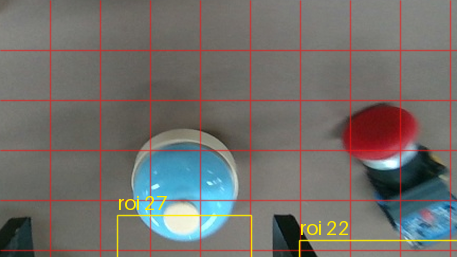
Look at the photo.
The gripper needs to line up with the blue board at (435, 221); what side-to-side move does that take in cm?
For the blue board at (435, 221): 15.4 cm right.
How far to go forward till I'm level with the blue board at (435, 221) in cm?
I'd say 5.7 cm.
